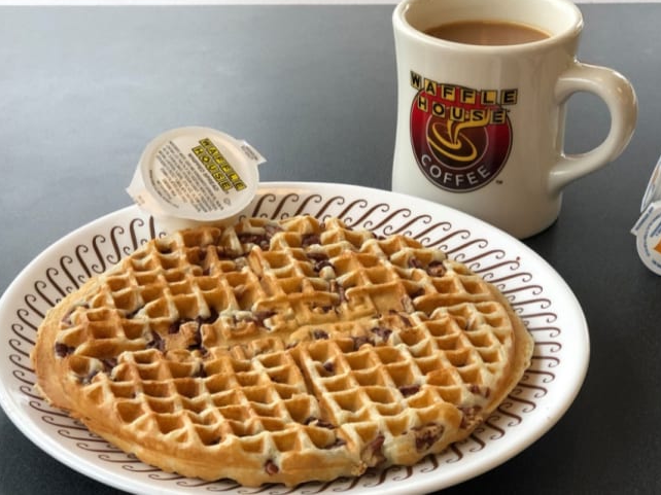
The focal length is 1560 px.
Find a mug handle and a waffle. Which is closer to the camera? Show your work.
Mug handle: at (618, 115), depth ≈ 64.0 cm
Waffle: at (283, 352), depth ≈ 57.7 cm
Compare the depths: 57.7 < 64.0
Closer to the camera: waffle
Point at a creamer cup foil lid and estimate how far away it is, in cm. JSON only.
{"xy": [196, 175], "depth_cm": 65.0}
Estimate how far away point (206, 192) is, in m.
0.648
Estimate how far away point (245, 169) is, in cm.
65.8
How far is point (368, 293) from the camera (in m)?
0.605
